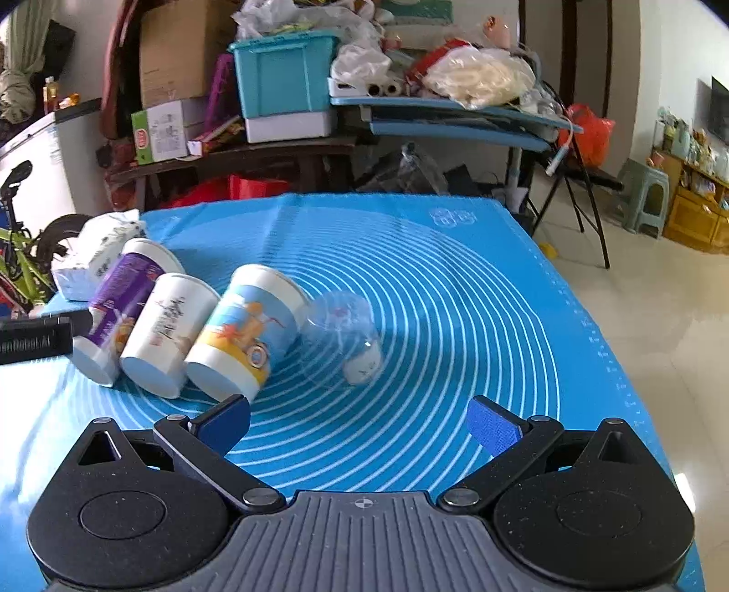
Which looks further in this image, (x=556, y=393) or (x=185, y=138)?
(x=185, y=138)

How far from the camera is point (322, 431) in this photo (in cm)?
20.0

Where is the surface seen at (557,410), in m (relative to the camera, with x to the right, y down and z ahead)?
(0.133, 0.063, 0.203)

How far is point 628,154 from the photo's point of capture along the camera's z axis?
160.7 cm

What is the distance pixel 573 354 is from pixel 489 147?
50.73 inches

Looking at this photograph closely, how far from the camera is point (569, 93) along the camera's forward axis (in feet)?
7.495

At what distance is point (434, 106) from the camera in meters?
0.772

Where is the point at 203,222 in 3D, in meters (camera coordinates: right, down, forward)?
(-0.245, -0.147, 0.463)

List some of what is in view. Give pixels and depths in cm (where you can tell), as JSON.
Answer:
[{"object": "mat", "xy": [524, 334], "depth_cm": 26.5}, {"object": "clear plastic cup", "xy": [342, 337]}, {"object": "purple cup", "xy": [119, 296], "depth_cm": 21.7}, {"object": "white cup", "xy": [169, 328], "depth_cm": 20.0}]

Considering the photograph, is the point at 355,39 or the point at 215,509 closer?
the point at 215,509

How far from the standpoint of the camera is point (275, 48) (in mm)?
710

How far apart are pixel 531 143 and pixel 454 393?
0.969m

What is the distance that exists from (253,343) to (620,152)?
2683mm

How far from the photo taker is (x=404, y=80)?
0.799m

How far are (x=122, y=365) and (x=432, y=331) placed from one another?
0.781ft

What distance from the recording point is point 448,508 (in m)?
0.055

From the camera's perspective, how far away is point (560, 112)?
846 mm

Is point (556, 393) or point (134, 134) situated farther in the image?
point (134, 134)
